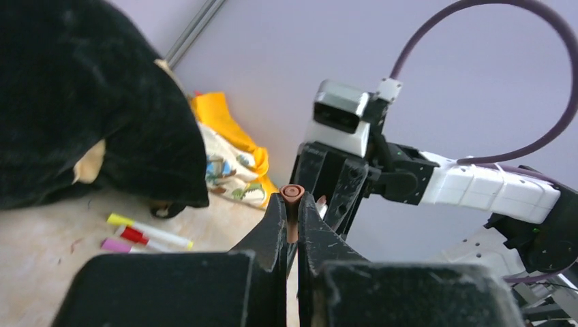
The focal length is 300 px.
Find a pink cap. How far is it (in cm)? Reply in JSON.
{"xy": [113, 245], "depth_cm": 34.8}
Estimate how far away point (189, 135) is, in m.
0.39
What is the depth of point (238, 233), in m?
0.56
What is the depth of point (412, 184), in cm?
34.4
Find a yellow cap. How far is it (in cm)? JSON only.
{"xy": [117, 221], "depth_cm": 37.6}
